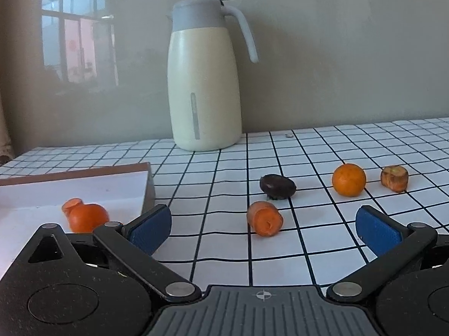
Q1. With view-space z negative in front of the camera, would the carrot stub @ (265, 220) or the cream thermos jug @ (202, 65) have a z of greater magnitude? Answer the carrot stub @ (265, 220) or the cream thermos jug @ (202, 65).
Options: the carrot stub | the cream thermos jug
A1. the cream thermos jug

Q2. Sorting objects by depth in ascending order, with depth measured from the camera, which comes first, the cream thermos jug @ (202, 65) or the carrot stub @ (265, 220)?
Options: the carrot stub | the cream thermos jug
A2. the carrot stub

